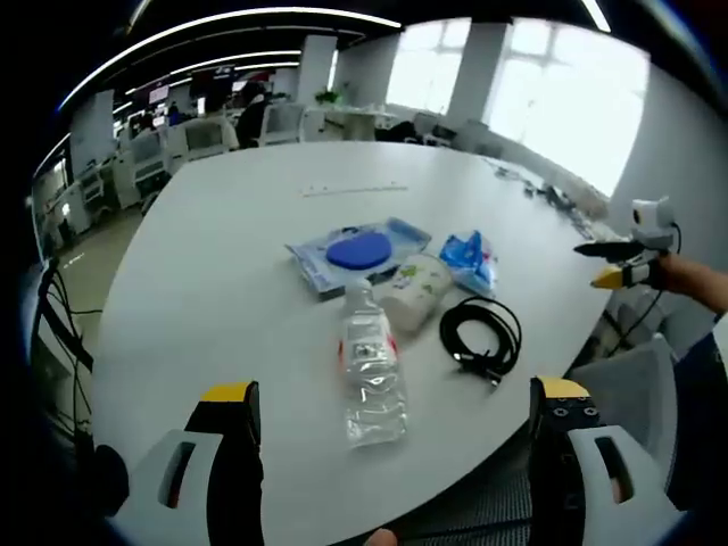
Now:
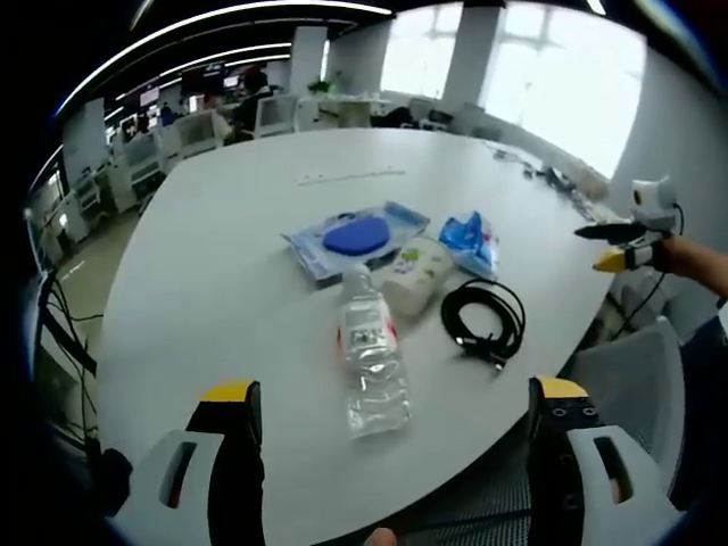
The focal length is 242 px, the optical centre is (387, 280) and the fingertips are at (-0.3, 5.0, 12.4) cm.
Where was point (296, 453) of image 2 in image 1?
[295, 458]
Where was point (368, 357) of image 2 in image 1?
[368, 370]
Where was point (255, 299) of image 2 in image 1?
[257, 307]
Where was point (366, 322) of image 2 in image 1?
[368, 336]
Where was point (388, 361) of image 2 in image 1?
[388, 374]
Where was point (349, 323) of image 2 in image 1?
[351, 337]
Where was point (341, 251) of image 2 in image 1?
[344, 265]
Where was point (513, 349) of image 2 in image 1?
[509, 366]
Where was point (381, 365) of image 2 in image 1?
[382, 378]
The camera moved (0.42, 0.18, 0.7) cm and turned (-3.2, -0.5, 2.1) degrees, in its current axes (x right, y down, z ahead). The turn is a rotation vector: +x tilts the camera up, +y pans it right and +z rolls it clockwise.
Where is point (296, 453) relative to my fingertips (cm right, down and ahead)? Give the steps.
Same point in image 1: (295, 458)
Lens distortion: too large to triangulate
Estimated depth ~ 16.0 cm
Right of the camera ~ -7.9 cm
Down from the camera ~ 15.0 cm
From the fingertips = (right, down, depth) - fingertips = (-7.9, 15.0, 16.0) - (-0.3, 5.0, 12.4) = (-7.6, 10.0, 3.6) cm
Between the fingers? no
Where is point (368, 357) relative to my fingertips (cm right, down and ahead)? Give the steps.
Same point in image 1: (368, 370)
Lens distortion: small
Corrected for the turn = (368, 370) rotated by (3.2, 0.5, -2.1) degrees = (373, 355)
Disparity in x = 373 - 368 = 5 px, too small to triangulate
Estimated depth ~ 18.5 cm
Right of the camera ~ -1.5 cm
Down from the camera ~ 6.1 cm
From the fingertips = (right, down, depth) - fingertips = (-1.5, 6.1, 18.5) - (-0.3, 5.0, 12.4) = (-1.2, 1.1, 6.1) cm
Between the fingers? no
